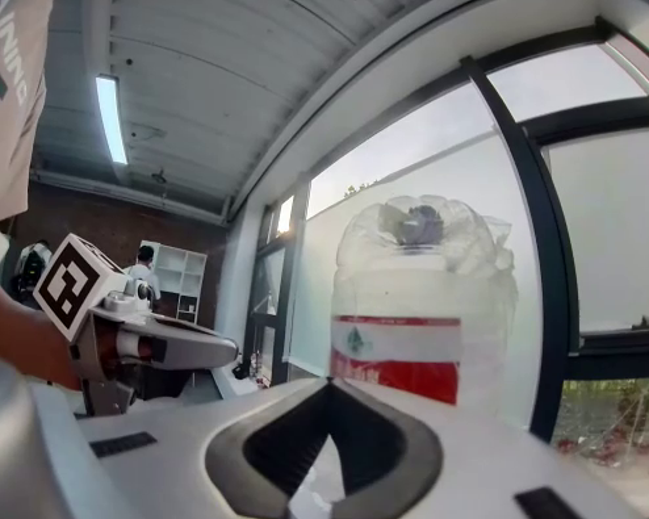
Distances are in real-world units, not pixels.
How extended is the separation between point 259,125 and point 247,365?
8.360ft

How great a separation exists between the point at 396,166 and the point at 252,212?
79.42 inches

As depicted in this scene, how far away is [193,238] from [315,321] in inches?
107.04

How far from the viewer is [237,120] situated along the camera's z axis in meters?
1.698

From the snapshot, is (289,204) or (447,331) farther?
(289,204)

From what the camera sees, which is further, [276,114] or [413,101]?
[276,114]

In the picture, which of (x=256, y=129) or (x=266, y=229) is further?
(x=266, y=229)

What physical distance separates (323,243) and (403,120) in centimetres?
105.8

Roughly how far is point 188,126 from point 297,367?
101.88 inches

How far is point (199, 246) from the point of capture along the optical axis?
297.6 centimetres

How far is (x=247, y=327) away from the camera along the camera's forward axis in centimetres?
225.6

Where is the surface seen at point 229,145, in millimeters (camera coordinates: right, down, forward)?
(-1081, -1313, 2015)

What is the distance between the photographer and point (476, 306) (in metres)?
0.162

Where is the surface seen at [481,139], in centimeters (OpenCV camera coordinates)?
(72.9, -58.8, 71.9)

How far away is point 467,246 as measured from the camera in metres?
0.188

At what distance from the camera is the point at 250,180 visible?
2348 mm

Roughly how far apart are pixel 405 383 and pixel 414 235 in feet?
0.500

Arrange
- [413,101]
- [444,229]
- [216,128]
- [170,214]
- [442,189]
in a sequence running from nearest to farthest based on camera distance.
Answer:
[444,229]
[442,189]
[413,101]
[216,128]
[170,214]

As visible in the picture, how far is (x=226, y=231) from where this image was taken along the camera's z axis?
331.3 cm

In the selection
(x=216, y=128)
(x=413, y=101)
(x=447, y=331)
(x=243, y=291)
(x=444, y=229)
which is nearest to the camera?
(x=447, y=331)

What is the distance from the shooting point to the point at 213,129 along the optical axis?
1.773m

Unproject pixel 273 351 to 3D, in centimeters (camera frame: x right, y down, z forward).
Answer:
(-44.2, 78.2, 156.5)

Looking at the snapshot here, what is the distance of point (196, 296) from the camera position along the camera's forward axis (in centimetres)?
267.4
